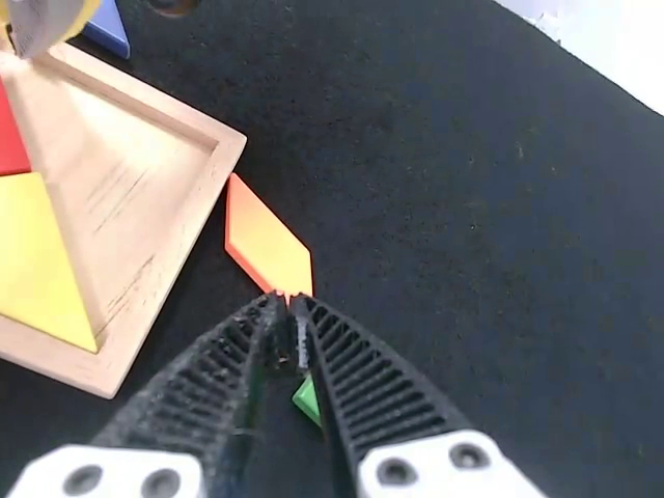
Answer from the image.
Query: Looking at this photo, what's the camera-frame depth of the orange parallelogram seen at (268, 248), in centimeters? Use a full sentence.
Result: Seen from the camera, the orange parallelogram seen at (268, 248) lies at a depth of 19.5 centimeters.
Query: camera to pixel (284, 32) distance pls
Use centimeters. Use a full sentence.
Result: The range from the camera to pixel (284, 32) is 27.2 centimeters.
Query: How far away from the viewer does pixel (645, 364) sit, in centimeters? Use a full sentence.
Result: Pixel (645, 364) appears at a camera distance of 26.6 centimeters.
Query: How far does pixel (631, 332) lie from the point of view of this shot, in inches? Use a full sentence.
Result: The range from the camera to pixel (631, 332) is 10.7 inches.
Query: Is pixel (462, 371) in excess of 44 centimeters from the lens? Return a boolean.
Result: false
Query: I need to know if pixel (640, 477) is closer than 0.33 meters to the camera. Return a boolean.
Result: true
